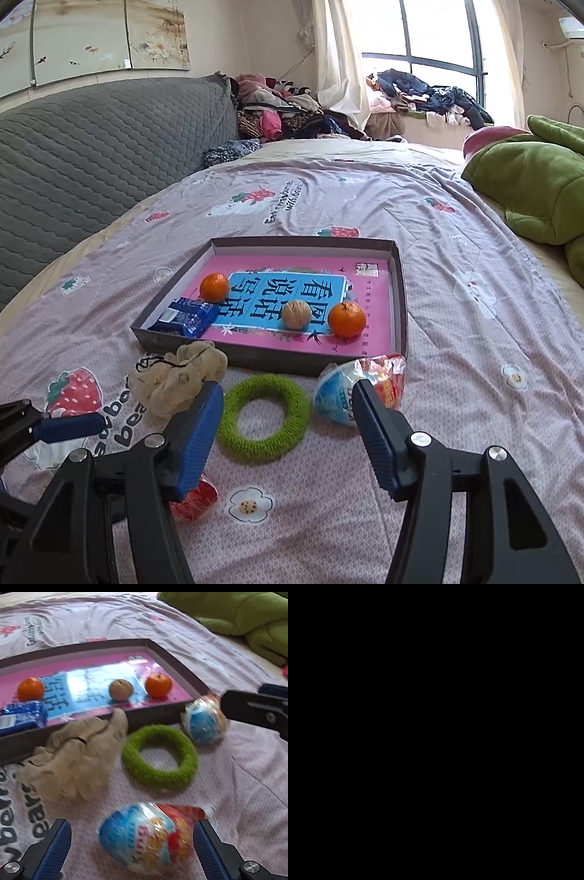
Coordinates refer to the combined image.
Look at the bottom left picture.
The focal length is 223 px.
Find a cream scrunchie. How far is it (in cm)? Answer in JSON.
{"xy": [75, 759], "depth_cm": 16.4}
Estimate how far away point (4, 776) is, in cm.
20.3
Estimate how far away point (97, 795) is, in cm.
19.4
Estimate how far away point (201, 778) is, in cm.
22.2
